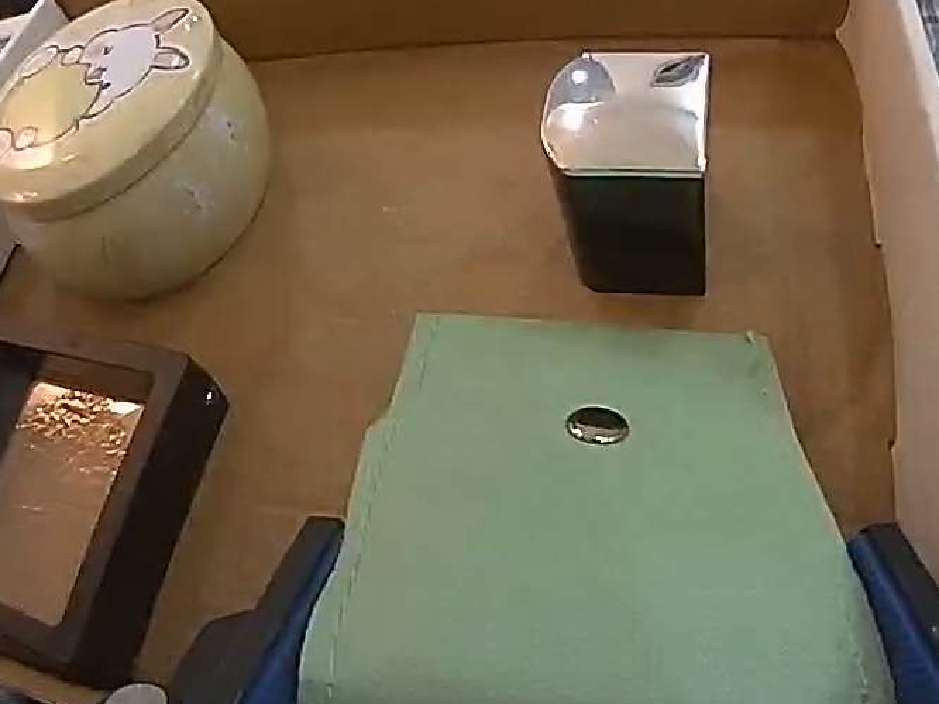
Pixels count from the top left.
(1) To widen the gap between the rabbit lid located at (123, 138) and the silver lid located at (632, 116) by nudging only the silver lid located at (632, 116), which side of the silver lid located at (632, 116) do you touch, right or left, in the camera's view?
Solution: left
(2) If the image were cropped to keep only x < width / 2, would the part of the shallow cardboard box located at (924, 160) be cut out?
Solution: yes
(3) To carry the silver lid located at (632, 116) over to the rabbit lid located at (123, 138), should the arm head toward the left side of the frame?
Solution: yes
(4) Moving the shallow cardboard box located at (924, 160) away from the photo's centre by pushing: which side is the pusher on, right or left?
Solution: left
